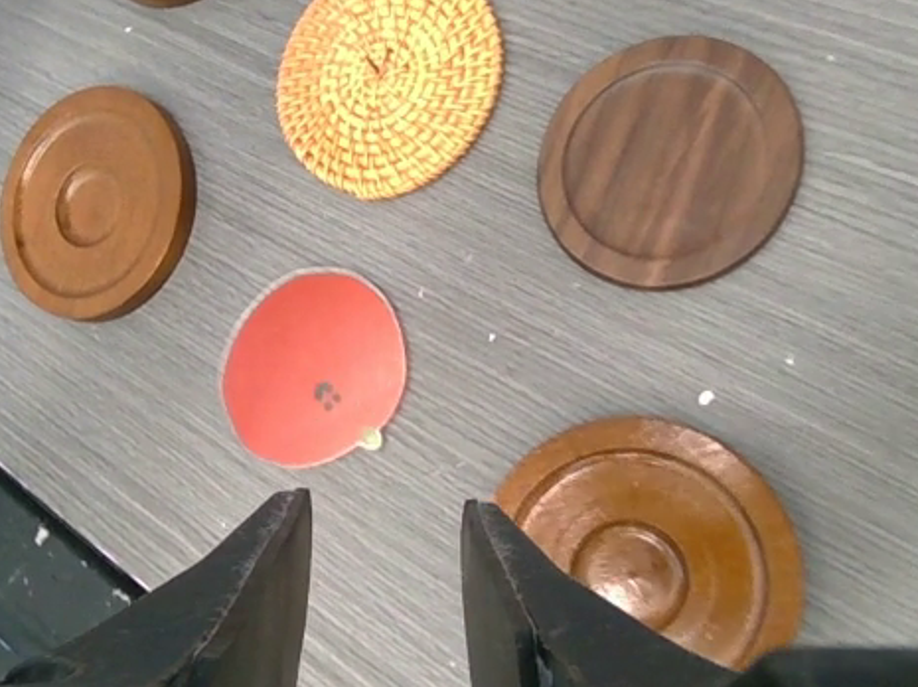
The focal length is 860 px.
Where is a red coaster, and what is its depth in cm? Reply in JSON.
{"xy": [318, 358], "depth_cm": 35.4}
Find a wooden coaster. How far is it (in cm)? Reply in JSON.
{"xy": [672, 143], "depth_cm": 29.7}
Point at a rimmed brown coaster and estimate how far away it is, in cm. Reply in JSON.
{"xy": [638, 502], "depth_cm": 29.3}
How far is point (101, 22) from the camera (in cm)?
41.1
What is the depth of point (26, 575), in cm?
41.0
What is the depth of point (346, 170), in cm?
34.9
